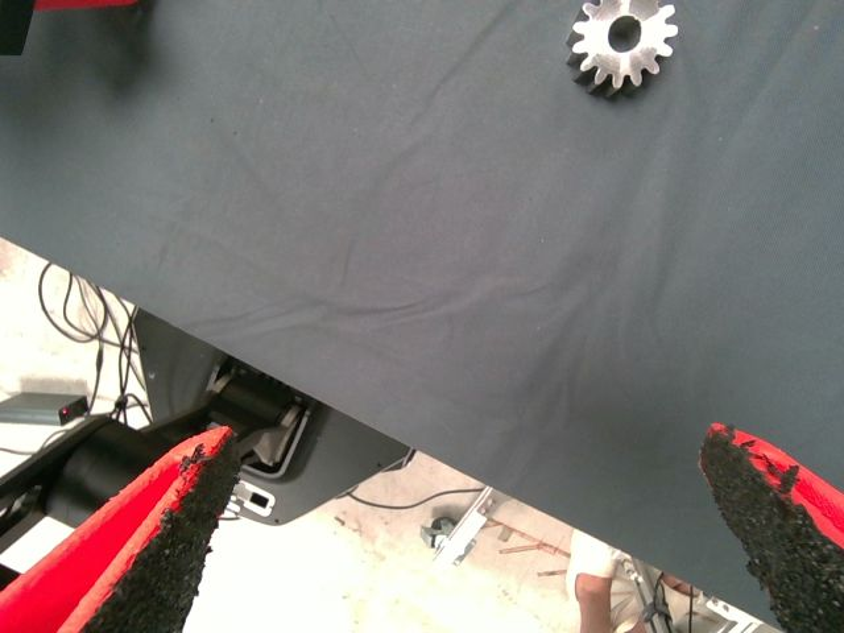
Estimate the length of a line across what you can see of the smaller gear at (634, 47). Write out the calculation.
Physical span ≈ 5.0 cm
Opposite edges: (571, 47), (671, 47)
Span in pixels = 671 - 571 = 100 px
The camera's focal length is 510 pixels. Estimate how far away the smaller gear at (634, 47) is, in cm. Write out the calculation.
Distance from the camera = focal length × physical span / span in pixels = 510 × 5.0 / 100 = 25.5 cm
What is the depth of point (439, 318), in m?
0.33
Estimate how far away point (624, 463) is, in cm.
34.0
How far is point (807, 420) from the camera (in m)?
0.32
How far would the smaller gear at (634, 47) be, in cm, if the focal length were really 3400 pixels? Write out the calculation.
Distance from the camera = focal length × physical span / span in pixels = 3400 × 5.0 / 100 = 170.0 cm
